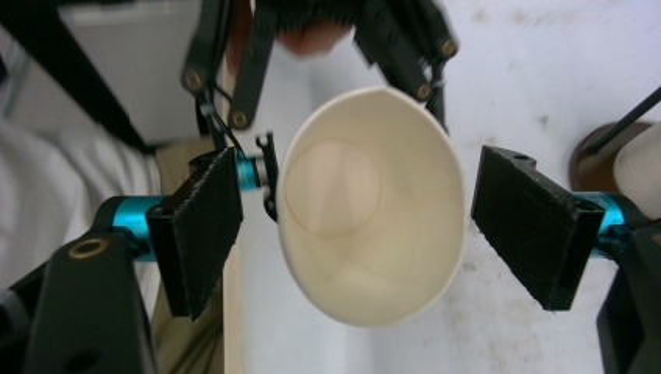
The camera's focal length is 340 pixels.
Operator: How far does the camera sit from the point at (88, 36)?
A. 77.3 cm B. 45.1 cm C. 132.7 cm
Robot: C. 132.7 cm
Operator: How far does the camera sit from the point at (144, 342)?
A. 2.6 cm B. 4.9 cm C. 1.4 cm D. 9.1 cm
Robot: B. 4.9 cm
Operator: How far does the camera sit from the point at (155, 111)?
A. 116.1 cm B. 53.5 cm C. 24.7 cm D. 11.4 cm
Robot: A. 116.1 cm
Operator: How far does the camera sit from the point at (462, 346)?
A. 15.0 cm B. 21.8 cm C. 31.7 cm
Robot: B. 21.8 cm
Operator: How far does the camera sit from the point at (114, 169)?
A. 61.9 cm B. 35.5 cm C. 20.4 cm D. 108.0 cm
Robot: B. 35.5 cm
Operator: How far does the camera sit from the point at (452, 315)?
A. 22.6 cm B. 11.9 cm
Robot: A. 22.6 cm
